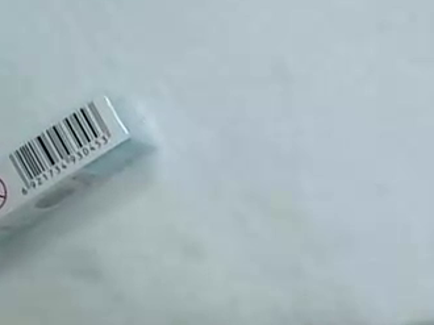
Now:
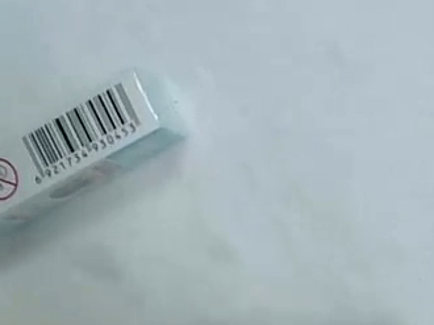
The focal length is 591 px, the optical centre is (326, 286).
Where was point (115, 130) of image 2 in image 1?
[89, 143]
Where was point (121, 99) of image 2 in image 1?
[93, 115]
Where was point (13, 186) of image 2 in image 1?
[3, 198]
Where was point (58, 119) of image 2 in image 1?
[39, 136]
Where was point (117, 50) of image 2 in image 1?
[90, 76]
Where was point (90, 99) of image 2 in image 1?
[66, 117]
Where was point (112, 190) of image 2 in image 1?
[91, 199]
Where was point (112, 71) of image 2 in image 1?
[85, 93]
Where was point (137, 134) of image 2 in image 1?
[109, 145]
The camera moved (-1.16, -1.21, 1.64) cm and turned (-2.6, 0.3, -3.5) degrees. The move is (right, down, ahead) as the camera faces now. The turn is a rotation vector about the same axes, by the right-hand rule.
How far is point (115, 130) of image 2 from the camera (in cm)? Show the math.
In image 1: (89, 143)
Lens distortion: small
With the camera's turn undone = (89, 143) rotated by (2.6, -0.3, 3.5) degrees = (93, 99)
Shift in y = 99 - 130 = -31 px
Pixels from centre = 99 - 286 = -187 px
Depth = (focal length * move down - pixels from centre * move ahead) / shift = (591 * (-1.21) - (-187) * 1.64) / (-31) = (-715.11 - (-306.68)) / (-31) = -408.43 / (-31) = 13.2 cm
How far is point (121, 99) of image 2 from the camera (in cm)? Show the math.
In image 1: (93, 115)
Lens distortion: small
With the camera's turn undone = (93, 115) rotated by (2.6, -0.3, 3.5) degrees = (98, 71)
Shift in y = 71 - 99 = -28 px
Pixels from centre = 71 - 286 = -215 px
Depth = (focal length * move down - pixels from centre * move ahead) / shift = (591 * (-1.21) - (-215) * 1.64) / (-28) = (-715.11 - (-352.6)) / (-28) = -362.51 / (-28) = 12.9 cm
